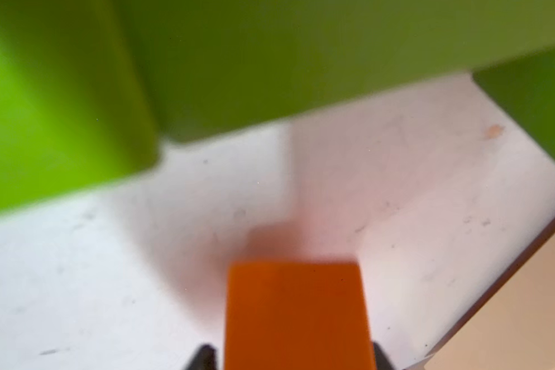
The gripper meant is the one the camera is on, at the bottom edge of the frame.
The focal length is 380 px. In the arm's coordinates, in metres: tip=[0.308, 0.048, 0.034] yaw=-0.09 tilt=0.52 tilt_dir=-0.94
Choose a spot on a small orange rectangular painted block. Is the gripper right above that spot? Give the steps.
Small orange rectangular painted block: pixel (298, 323)
Spot straight below the gripper: (265, 268)
Gap right in the image ≈ 0.002 m
Gap up in the image ≈ 0.021 m (measured parallel to the ground, though from here the point appears below the landing spot)
Image right, in the arm's axes = (cos(yaw), sin(yaw)) = (cos(-0.09), sin(-0.09)) = (0.996, -0.090)
Image up, in the arm's axes = (-sin(yaw), cos(yaw)) = (0.090, 0.996)
Move = gap right × image right + gap up × image up = 0.002 × (0.996, -0.090) + 0.021 × (0.090, 0.996) = (0.004, 0.021) m
New position = tip + move = (0.308, 0.048) + (0.004, 0.021) = (0.312, 0.069) m
Distance to move = √(0.004² + 0.021²) = 0.021 m
Lined up (within 0.02 m)? 0.021 ≥ 0.02, so no
